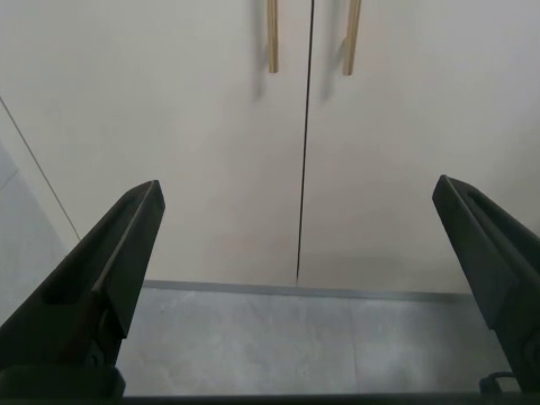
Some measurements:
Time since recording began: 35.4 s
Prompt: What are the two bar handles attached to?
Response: The pale cabinet doors

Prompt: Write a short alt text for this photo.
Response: A robot gripper's two dark jaws are open in front of pale cabinet doors with gold-coloured handles.

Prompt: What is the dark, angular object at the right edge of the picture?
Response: A gripper jaw

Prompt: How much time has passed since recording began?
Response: 35.4 s

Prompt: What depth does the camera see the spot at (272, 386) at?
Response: 69.9 centimeters

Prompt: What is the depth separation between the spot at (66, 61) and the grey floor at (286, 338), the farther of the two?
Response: 33.7 centimeters

